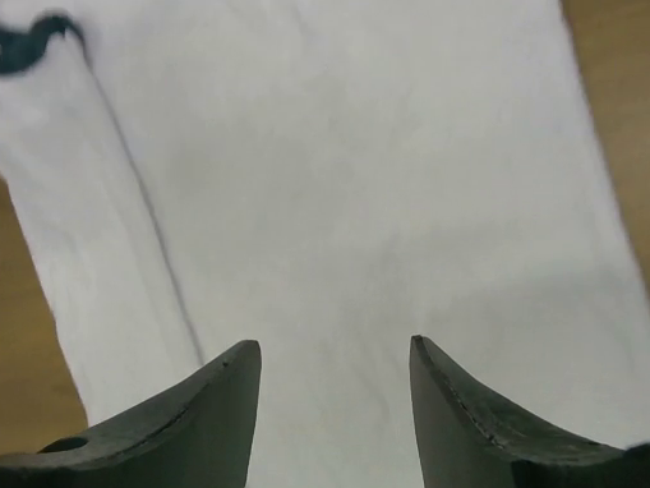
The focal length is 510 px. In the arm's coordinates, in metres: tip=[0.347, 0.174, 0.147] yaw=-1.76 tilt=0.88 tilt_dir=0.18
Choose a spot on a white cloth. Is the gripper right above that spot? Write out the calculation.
White cloth: at (325, 166)
Going straight down, the gripper lands at: (432, 306)
Offset right in the image ≈ -0.058 m
Offset up in the image ≈ 0.072 m
Image right, in the arm's axes = (cos(yaw), sin(yaw)) = (cos(-1.76), sin(-1.76)) = (-0.188, -0.982)
Image up, in the arm's axes = (-sin(yaw), cos(yaw)) = (0.982, -0.188)
Move = offset right * image right + offset up * image up = -0.058 * (-0.188, -0.982) + 0.072 * (0.982, -0.188) = (0.082, 0.043) m
Target = tip + move = (0.347, 0.174) + (0.082, 0.043) = (0.429, 0.217) m
Distance to move = sqrt(0.082^2 + 0.043^2) = 0.093 m
Lined up (within 0.02 m)? 0.093 >= 0.02, so no
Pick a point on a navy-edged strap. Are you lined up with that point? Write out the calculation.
Navy-edged strap: at (21, 50)
Going straight down, the gripper lands at: (432, 306)
Offset right in the image ≈ -0.285 m
Offset up in the image ≈ 0.167 m
Image right, in the arm's axes = (cos(yaw), sin(yaw)) = (cos(-1.76), sin(-1.76)) = (-0.188, -0.982)
Image up, in the arm's axes = (-sin(yaw), cos(yaw)) = (0.982, -0.188)
Move = offset right * image right + offset up * image up = -0.285 * (-0.188, -0.982) + 0.167 * (0.982, -0.188) = (0.218, 0.248) m
Target = tip + move = (0.347, 0.174) + (0.218, 0.248) = (0.565, 0.422) m
Distance to move = sqrt(0.218^2 + 0.248^2) = 0.330 m
Lined up (within 0.02 m)? 0.330 >= 0.02, so no
